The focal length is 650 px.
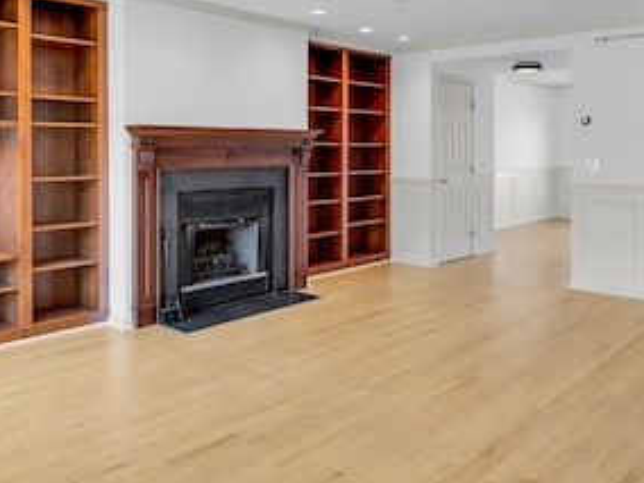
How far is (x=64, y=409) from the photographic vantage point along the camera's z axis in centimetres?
343

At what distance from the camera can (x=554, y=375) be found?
3.82 meters

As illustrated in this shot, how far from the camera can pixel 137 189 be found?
4.75m

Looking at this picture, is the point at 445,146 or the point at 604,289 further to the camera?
the point at 445,146

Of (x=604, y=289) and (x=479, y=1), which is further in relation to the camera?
(x=604, y=289)

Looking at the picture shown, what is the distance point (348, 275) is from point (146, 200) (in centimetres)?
266

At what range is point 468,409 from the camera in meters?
3.35

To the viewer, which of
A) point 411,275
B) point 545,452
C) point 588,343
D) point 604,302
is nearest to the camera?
point 545,452

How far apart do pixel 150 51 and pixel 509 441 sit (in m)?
3.59

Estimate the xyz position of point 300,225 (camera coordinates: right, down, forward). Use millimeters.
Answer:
(-190, -171, 6012)

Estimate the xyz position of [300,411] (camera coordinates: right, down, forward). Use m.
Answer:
(-0.10, 0.82, 3.36)

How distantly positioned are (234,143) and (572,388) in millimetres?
3111

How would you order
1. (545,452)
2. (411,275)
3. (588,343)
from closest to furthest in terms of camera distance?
(545,452) < (588,343) < (411,275)

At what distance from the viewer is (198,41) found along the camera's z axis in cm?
509

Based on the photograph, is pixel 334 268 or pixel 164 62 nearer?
pixel 164 62

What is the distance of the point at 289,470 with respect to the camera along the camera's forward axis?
2.78 meters

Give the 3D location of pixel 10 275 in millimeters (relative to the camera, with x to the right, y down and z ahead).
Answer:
(-2135, 209, 4607)

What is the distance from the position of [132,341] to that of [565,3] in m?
4.07

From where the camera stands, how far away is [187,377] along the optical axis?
3.86 metres

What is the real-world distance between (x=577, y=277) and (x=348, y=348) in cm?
278

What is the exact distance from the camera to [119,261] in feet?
16.0

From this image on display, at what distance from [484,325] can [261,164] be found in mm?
2252

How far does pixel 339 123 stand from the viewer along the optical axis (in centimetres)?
712
